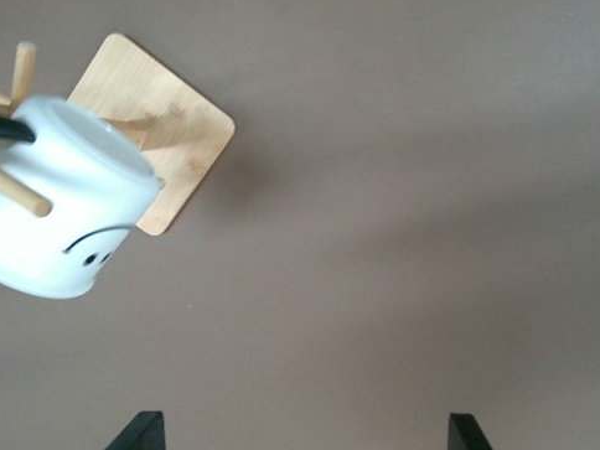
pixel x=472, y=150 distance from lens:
534 millimetres
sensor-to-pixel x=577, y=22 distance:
507 millimetres
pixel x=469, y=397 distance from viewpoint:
576 millimetres
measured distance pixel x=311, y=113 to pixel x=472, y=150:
185 millimetres
